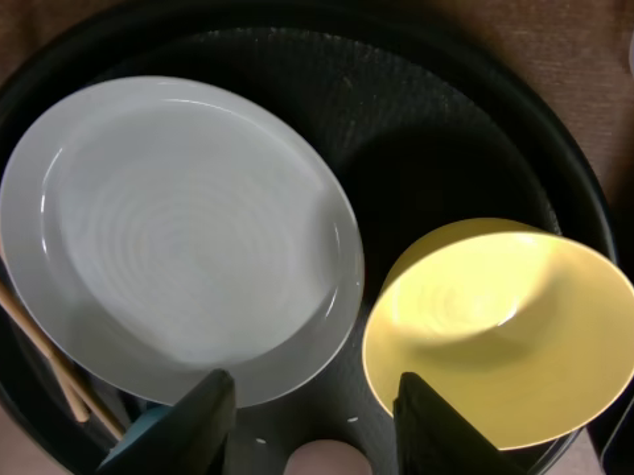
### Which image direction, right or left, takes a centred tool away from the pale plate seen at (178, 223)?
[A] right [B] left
[A] right

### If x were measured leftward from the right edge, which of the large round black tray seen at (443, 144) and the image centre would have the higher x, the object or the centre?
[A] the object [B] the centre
[B] the centre

